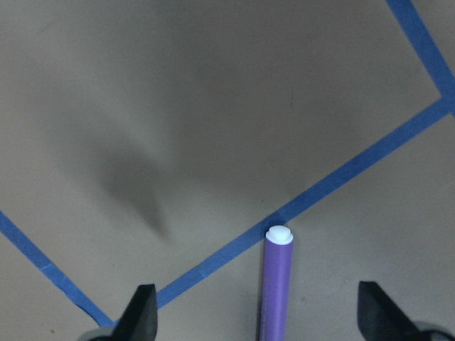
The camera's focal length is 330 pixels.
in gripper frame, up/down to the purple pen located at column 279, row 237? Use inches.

Up 0.7 inches.

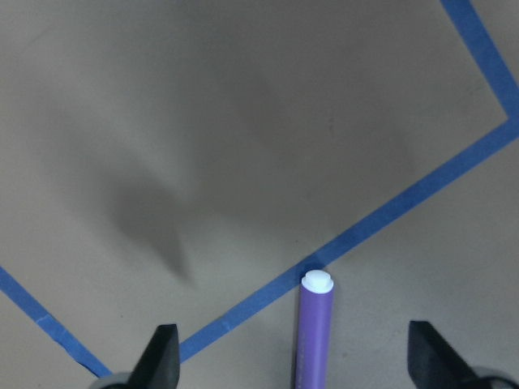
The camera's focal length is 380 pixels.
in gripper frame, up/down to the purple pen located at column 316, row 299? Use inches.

Up 0.3 inches.

